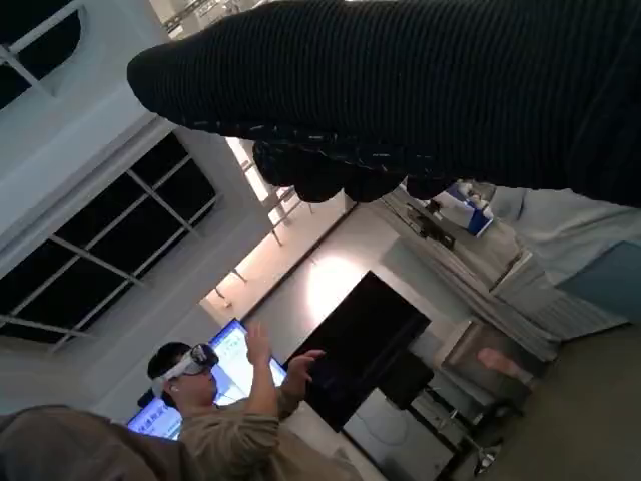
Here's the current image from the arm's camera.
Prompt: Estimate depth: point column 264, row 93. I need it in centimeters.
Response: 7.2 centimeters

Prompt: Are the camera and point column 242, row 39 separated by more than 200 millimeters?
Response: no

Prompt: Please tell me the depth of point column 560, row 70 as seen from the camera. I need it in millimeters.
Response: 52 millimeters

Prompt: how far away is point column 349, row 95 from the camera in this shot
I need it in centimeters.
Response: 6.5 centimeters

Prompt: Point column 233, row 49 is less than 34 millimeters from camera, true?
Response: no

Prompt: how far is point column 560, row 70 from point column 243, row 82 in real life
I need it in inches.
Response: 2.0 inches

